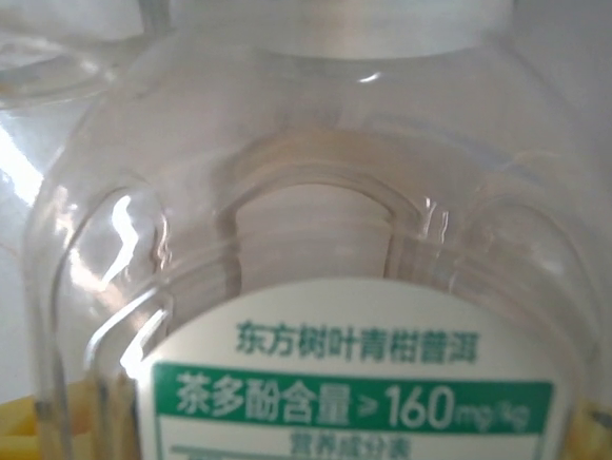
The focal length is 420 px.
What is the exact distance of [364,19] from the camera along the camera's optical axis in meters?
0.075

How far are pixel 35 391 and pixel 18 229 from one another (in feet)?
0.136

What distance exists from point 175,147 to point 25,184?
1.38 inches

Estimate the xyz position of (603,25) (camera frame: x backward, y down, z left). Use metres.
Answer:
(-0.077, -0.038, -0.055)

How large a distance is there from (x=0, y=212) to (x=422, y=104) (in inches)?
3.57

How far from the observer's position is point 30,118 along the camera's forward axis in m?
0.082

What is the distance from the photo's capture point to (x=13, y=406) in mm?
66

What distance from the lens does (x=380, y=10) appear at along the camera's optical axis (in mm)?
75

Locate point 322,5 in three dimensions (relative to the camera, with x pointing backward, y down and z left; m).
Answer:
(-0.075, -0.041, -0.003)

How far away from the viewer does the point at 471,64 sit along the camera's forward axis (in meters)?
0.077

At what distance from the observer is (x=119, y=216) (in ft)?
0.278

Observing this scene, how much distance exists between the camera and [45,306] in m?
0.091

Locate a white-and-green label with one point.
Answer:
(348, 400)

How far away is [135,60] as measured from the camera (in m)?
0.079
